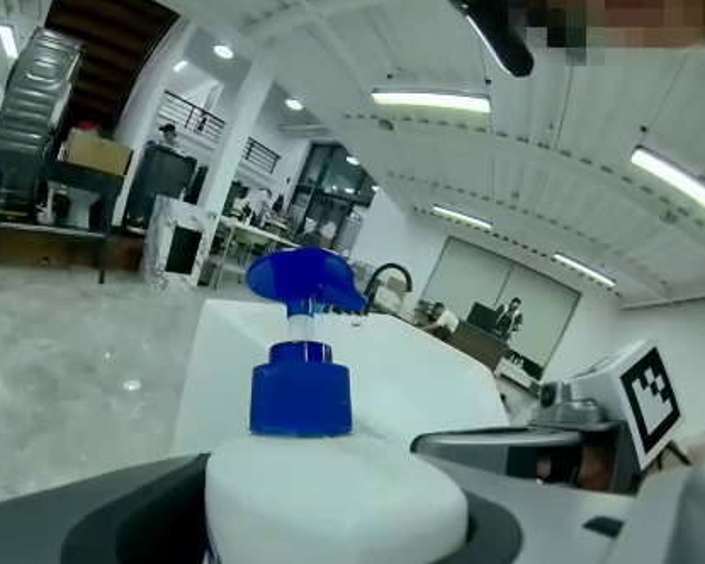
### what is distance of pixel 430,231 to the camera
Approximately 637.9 cm.

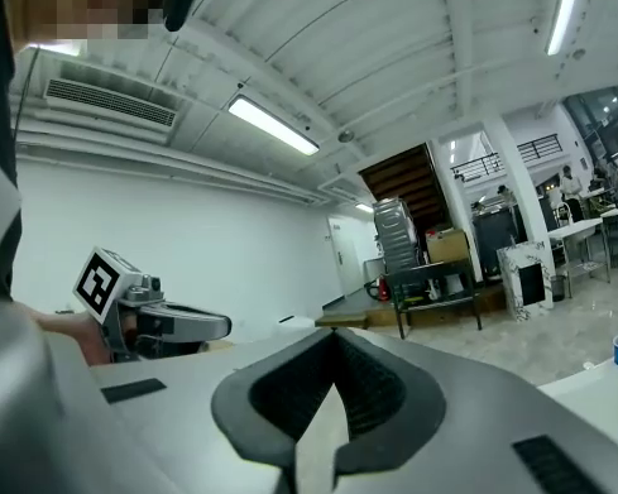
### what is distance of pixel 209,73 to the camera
Approximately 127.0 cm.

